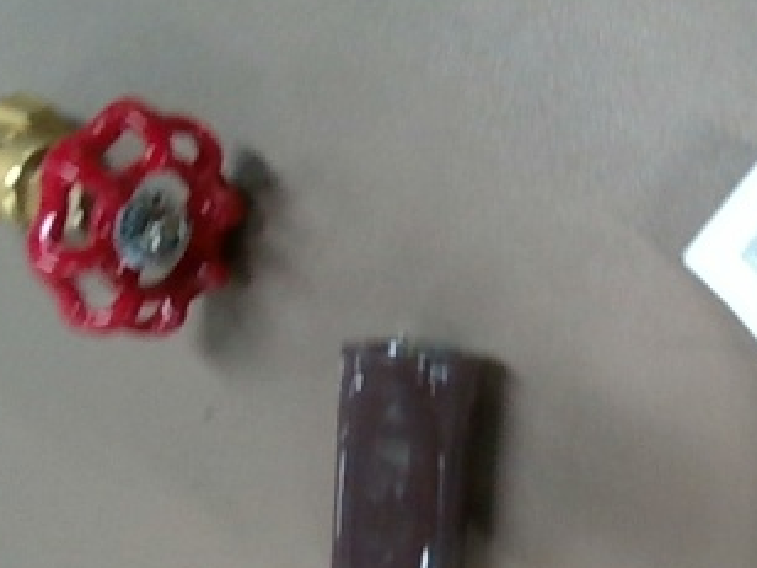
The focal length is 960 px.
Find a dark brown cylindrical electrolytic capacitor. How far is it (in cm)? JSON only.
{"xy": [401, 495], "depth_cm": 19.7}
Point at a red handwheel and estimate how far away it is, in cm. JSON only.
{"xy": [131, 220], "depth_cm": 19.0}
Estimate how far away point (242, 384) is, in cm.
23.1
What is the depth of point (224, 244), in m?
0.227
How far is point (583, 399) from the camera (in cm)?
20.5
